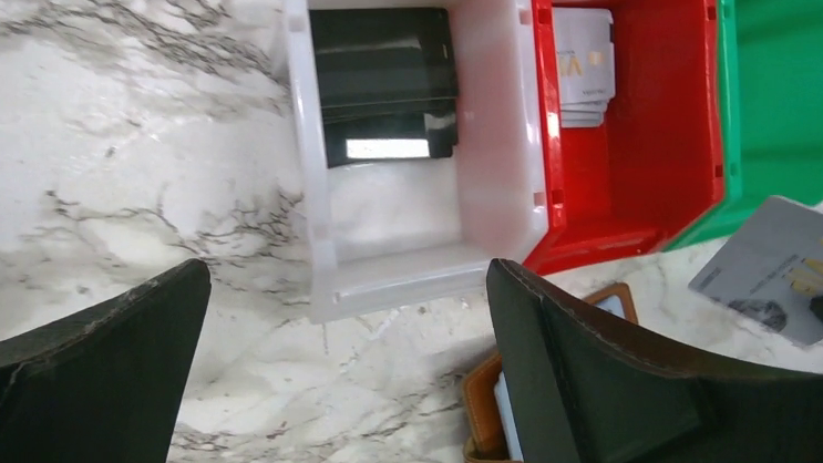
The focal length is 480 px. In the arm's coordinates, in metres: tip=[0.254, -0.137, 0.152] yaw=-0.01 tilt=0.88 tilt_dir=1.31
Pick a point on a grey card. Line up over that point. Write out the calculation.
Grey card: at (771, 269)
Going straight down, the gripper lands at: (314, 248)
Error right in the image: about 0.186 m
Error up in the image: about -0.009 m
Image right, in the arm's axes = (cos(yaw), sin(yaw)) = (cos(-0.01), sin(-0.01)) = (1.000, -0.010)
Image up, in the arm's axes = (-sin(yaw), cos(yaw)) = (0.010, 1.000)
Move = error right * image right + error up * image up = 0.186 * (1.000, -0.010) + (-0.009) * (0.010, 1.000) = (0.186, -0.011) m
New position = tip + move = (0.254, -0.137) + (0.186, -0.011) = (0.440, -0.148) m
Length of the move = sqrt(0.186^2 + (-0.011)^2) = 0.186 m
Lined up before moving (within 0.02 m)? 0.186 >= 0.02, so no
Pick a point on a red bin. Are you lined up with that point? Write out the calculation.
Red bin: at (634, 170)
Going straight down, the gripper lands at: (314, 248)
Error right in the image: about 0.228 m
Error up in the image: about 0.039 m
Image right, in the arm's axes = (cos(yaw), sin(yaw)) = (cos(-0.01), sin(-0.01)) = (1.000, -0.010)
Image up, in the arm's axes = (-sin(yaw), cos(yaw)) = (0.010, 1.000)
Move = error right * image right + error up * image up = 0.228 * (1.000, -0.010) + 0.039 * (0.010, 1.000) = (0.228, 0.037) m
New position = tip + move = (0.254, -0.137) + (0.228, 0.037) = (0.482, -0.100) m
Length of the move = sqrt(0.228^2 + 0.037^2) = 0.231 m
Lined up (within 0.02 m)? 0.231 >= 0.02, so no
